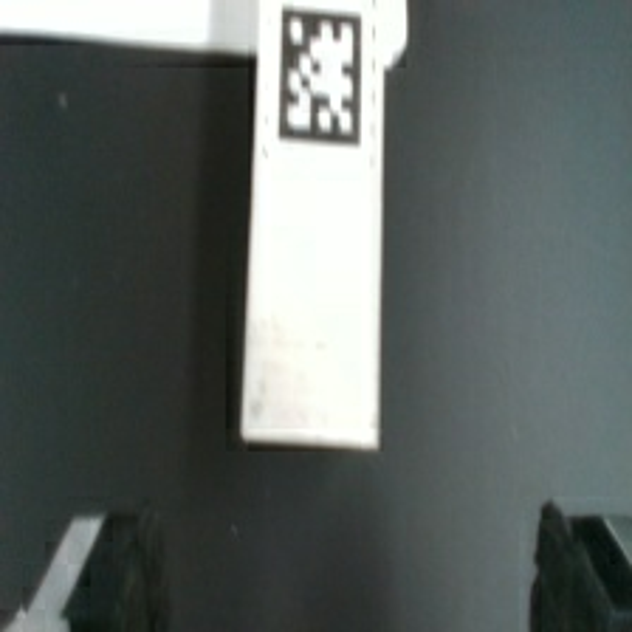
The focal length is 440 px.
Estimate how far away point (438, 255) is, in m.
0.14
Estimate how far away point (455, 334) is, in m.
0.14
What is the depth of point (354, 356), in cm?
10.1
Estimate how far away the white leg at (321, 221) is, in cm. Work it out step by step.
Physical size ≈ 2.9 cm
Edge pixels: (251, 219), (378, 224)
Size in pixels = √((378 - 251)² + (224 - 219)²) = 127 px
Depth = focal length · physical size / size in pixels = 440 · 2.9 / 127 = 10.0 cm
